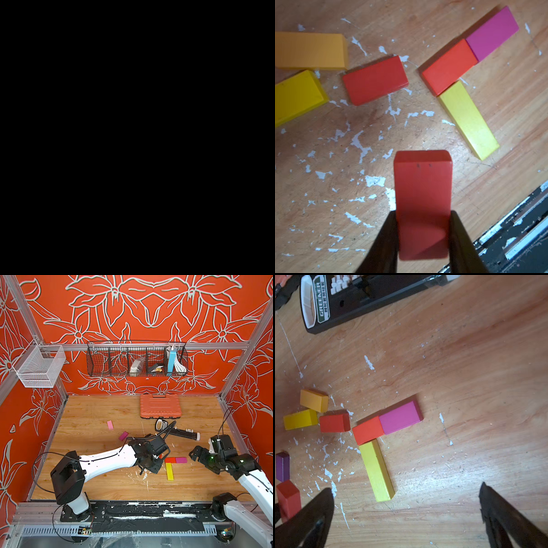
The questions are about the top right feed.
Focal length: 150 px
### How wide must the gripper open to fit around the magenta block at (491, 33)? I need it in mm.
28 mm.

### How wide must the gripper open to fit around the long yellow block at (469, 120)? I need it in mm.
31 mm.

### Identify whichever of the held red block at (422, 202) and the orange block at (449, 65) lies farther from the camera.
The orange block.

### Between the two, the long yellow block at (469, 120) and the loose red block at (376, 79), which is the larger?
The long yellow block.

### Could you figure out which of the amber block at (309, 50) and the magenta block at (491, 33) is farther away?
The magenta block.

